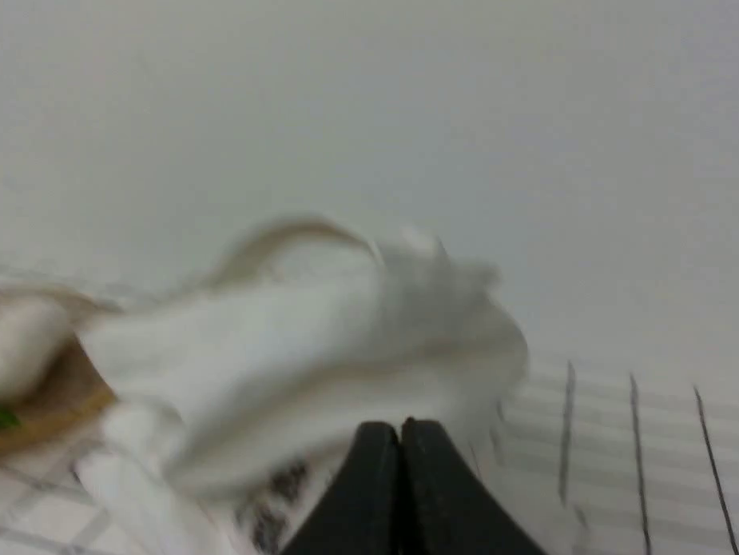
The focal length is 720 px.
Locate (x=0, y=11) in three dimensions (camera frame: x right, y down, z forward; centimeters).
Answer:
(-31.5, -22.7, 62.8)

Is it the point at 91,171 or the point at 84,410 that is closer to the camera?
the point at 84,410

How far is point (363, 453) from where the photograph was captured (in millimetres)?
101

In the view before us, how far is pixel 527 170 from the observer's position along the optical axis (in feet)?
1.768

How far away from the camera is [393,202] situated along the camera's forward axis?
1.920 ft

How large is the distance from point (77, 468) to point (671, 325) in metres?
0.430

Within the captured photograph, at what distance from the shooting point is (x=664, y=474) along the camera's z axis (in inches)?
17.84

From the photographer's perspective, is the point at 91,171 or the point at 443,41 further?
the point at 91,171

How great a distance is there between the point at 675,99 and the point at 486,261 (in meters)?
0.180

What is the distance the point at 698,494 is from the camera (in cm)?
43.6

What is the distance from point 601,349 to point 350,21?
0.321 metres

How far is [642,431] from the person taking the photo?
497 mm

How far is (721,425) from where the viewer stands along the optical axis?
507mm

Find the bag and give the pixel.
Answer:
(298,361)

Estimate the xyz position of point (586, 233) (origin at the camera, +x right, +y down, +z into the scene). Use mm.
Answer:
(164, -33, 545)

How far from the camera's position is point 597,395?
0.539 metres

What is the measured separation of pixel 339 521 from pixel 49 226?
2.304ft
